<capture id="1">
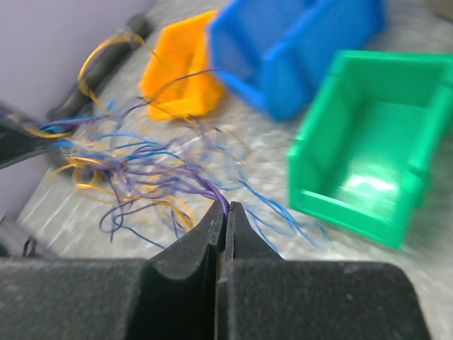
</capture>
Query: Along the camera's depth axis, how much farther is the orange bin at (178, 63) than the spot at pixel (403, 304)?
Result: 56.6 cm.
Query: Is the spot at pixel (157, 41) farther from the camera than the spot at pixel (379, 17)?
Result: Yes.
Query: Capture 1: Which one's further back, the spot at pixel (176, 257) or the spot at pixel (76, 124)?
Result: The spot at pixel (76, 124).
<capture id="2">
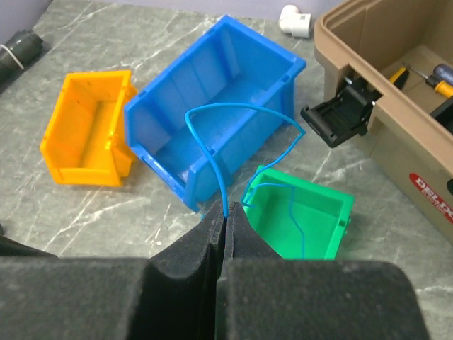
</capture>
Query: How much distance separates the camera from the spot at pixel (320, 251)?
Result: 40.2 cm.
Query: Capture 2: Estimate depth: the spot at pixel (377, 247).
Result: 39.1 cm.
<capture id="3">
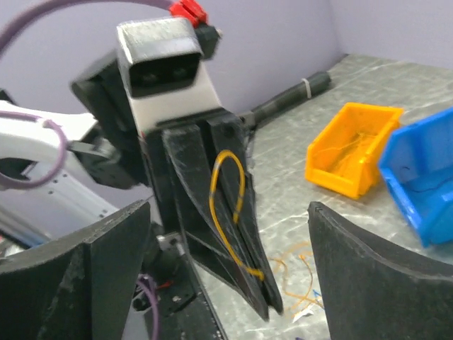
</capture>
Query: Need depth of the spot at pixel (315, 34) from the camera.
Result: 89.1 cm.
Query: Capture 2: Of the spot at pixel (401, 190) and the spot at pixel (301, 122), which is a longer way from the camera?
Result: The spot at pixel (301, 122).
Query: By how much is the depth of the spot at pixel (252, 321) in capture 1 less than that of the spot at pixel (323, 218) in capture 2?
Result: 38.8 cm.
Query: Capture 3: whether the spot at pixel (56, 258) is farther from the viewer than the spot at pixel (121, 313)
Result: No.
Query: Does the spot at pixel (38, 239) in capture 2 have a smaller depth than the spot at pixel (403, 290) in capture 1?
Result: No.
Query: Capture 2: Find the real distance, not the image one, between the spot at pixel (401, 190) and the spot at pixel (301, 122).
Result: 17.3 cm.
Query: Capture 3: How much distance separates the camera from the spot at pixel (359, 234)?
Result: 9.7 cm.
